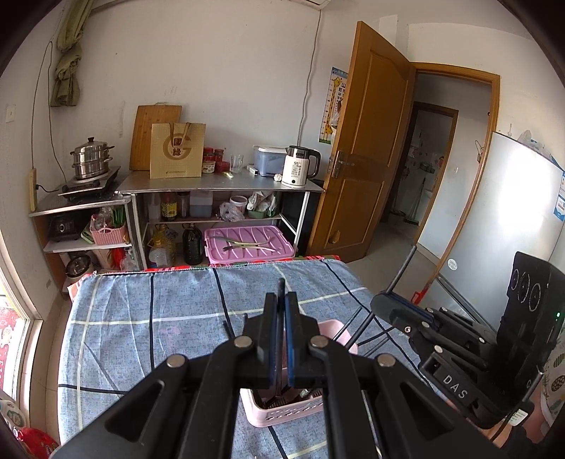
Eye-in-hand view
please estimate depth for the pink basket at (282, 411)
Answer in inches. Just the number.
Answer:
8.6
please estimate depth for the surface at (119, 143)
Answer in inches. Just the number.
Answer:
40.6
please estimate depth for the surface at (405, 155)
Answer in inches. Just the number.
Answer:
108.3
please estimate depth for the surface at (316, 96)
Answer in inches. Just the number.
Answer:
55.1
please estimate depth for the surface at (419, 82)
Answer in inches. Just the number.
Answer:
77.1
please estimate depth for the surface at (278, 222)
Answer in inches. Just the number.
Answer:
66.2
